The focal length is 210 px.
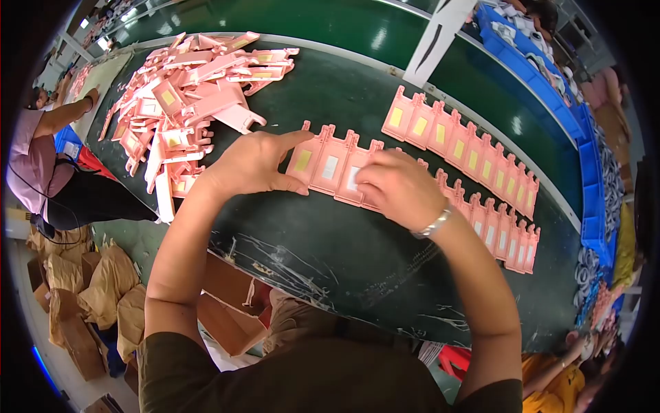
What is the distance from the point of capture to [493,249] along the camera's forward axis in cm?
29.8

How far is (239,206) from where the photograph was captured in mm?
303

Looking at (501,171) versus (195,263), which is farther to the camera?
(501,171)

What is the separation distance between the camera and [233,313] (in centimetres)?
105.6

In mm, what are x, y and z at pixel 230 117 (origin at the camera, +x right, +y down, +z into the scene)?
(-160, -151, 292)

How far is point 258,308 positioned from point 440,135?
0.58 metres

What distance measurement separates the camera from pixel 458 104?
0.32m

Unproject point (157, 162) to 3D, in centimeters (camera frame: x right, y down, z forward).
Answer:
(-28.5, -7.9, 25.7)

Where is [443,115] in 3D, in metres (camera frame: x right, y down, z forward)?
(0.204, -0.168, 0.311)

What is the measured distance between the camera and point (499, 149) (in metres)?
0.30

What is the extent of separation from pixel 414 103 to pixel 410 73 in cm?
5.7

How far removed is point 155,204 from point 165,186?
0.06 meters

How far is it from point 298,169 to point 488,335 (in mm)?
354

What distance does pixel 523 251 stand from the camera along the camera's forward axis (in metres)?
0.30

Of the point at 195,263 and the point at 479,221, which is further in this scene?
the point at 479,221

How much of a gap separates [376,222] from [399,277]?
9.0 cm

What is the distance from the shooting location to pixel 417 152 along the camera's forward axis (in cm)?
30.7

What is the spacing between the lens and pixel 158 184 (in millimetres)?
274

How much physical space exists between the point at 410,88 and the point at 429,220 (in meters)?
0.26

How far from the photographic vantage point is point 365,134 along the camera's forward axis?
311 millimetres
